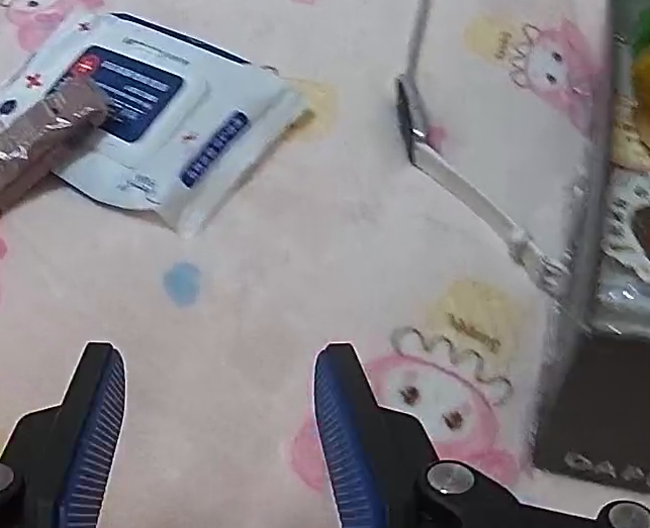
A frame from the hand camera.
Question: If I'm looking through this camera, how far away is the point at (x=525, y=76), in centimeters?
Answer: 32.4

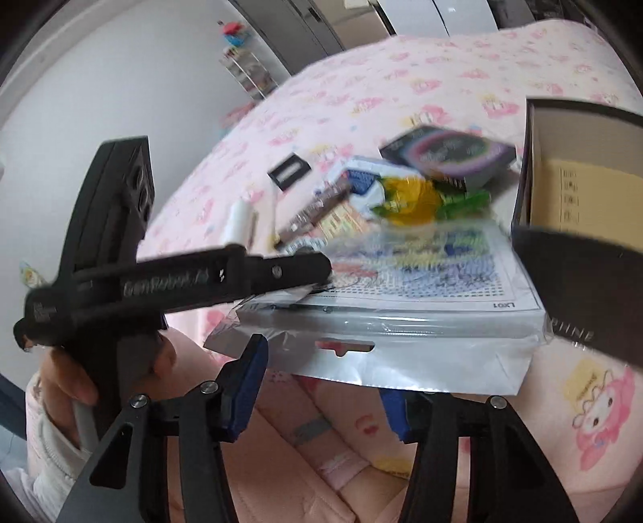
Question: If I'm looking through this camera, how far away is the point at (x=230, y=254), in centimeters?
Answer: 8.9

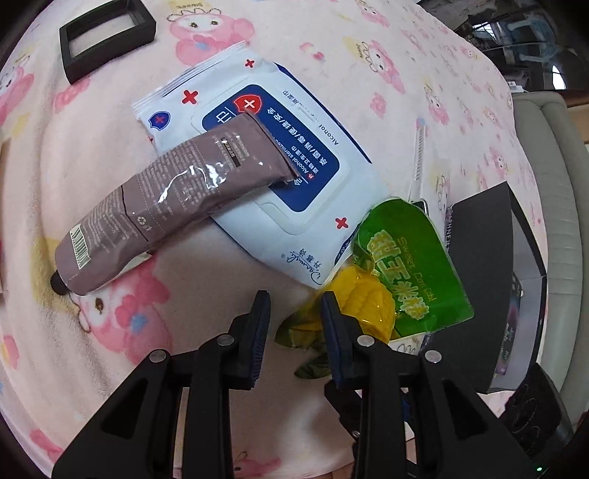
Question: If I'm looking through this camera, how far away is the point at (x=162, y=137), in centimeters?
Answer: 9.3

